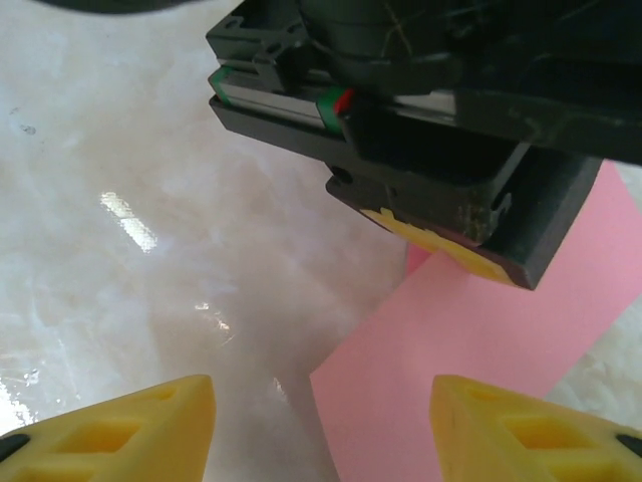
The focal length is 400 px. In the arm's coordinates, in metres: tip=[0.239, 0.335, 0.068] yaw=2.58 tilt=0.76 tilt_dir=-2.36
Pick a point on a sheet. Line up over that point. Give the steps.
Sheet: at (471, 360)
Where the gripper would land: (290, 381)
Offset right in the picture ≈ 0.076 m
Offset up in the picture ≈ 0.007 m
Picture right, in the arm's axes = (cos(yaw), sin(yaw)) = (cos(2.58), sin(2.58)) = (-0.846, 0.533)
Picture up, in the arm's axes = (-sin(yaw), cos(yaw)) = (-0.533, -0.846)
Move = offset right · picture right + offset up · picture up = 0.076 · (-0.846, 0.533) + 0.007 · (-0.533, -0.846) = (-0.068, 0.035) m
Target = tip + move = (0.239, 0.335) + (-0.068, 0.035) = (0.171, 0.370) m
Length of the move = √((-0.068)² + 0.035²) = 0.076 m
Lined up already (within 0.02 m)? 0.076 ≥ 0.02, so no
